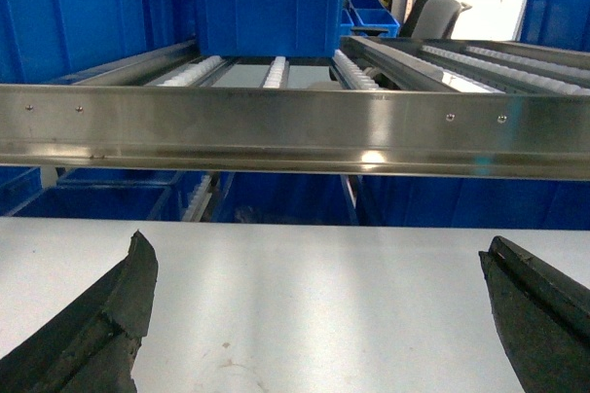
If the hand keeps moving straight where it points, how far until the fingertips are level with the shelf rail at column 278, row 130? Roughly 32.6 centimeters
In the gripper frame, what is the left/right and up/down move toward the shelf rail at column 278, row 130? 1.6 centimeters to the left, 12.1 centimeters down
